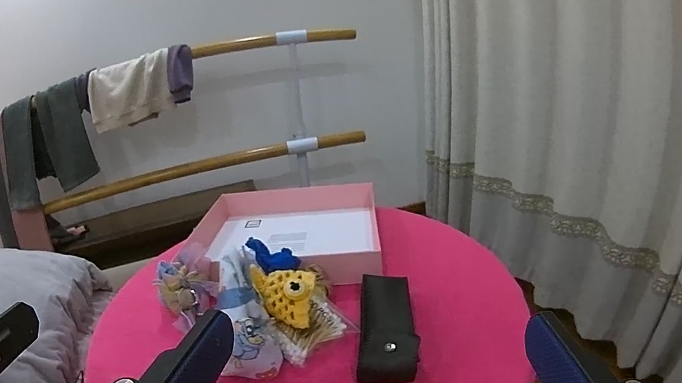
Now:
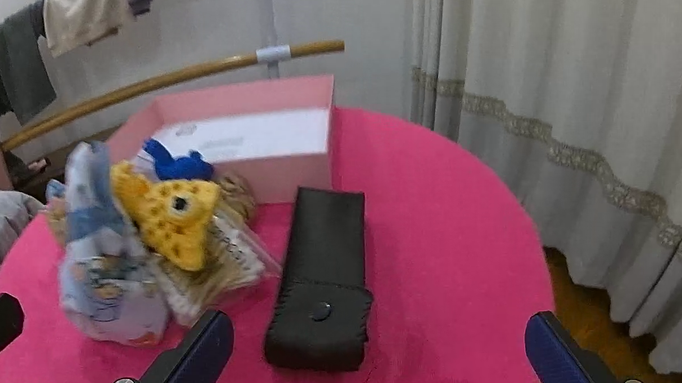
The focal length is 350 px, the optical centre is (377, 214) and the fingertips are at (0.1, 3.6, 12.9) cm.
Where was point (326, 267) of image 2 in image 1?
[388, 322]
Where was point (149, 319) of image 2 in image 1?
[274, 359]
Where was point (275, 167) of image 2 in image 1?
[342, 260]
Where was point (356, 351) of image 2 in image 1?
[412, 369]
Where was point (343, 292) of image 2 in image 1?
[401, 336]
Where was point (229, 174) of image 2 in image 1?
[313, 265]
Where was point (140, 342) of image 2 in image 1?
[264, 375]
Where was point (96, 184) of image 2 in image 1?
[244, 273]
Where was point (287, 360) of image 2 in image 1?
[369, 377]
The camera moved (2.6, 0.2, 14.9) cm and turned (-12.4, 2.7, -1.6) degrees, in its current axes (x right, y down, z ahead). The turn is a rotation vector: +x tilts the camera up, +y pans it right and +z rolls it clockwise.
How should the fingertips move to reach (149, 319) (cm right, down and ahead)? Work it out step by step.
In image 1: (274, 359)
Lens distortion: too large to triangulate
Depth by eye ≈ 18.2 cm
Right of the camera ≈ -14.6 cm
Down from the camera ≈ 6.7 cm
From the fingertips = (right, down, depth) - fingertips = (-14.6, 6.7, 18.2) - (0.1, 3.6, 12.9) = (-14.7, 3.1, 5.3) cm
Between the fingers? no
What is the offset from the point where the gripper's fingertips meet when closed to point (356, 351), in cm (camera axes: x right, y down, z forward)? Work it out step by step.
In image 1: (412, 369)
Lens distortion: too large to triangulate
Depth by eye ≈ 17.6 cm
Right of the camera ≈ -1.1 cm
Down from the camera ≈ 7.3 cm
From the fingertips = (right, down, depth) - fingertips = (-1.1, 7.3, 17.6) - (0.1, 3.6, 12.9) = (-1.2, 3.7, 4.7) cm
Between the fingers? no
